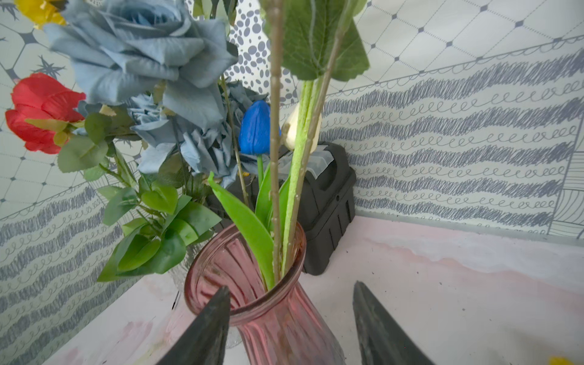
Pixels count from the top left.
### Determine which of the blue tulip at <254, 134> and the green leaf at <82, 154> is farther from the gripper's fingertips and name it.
green leaf

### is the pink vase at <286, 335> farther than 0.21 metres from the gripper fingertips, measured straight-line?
no

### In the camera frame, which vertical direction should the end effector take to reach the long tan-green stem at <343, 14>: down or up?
up

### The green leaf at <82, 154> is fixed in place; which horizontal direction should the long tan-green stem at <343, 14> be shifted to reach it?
left

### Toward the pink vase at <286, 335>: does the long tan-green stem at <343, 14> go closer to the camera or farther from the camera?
farther

